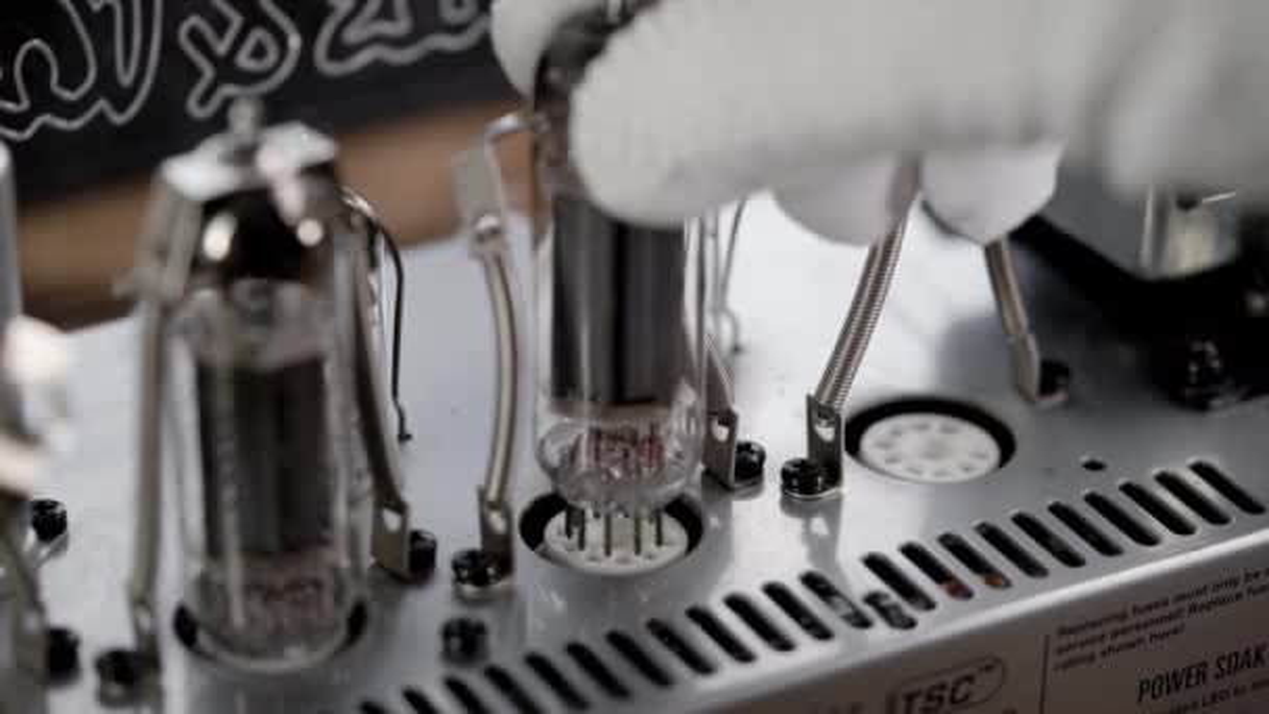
Operator: What would the metal tube retainer clip at (510, 351) measure tip to tip in centimetres? Just the number.
Robot: 6.1
Operator: how far between the braided metal cable sleeve at (860, 320) and the vacuum tube at (264, 399)
Use centimetres. Just the number.
Robot: 9.7
Operator: how wide would u say the braided metal cable sleeve at (860, 320) is
Use centimetres. Just the number.
Robot: 0.4
Operator: What is the maximum extent of the vacuum tube at (264, 399) in centimetres? Just the number.
Robot: 7.2
Operator: Depth to the metal tube retainer clip at (510, 351), please. Use centimetres. Just the number.
Robot: 42.8
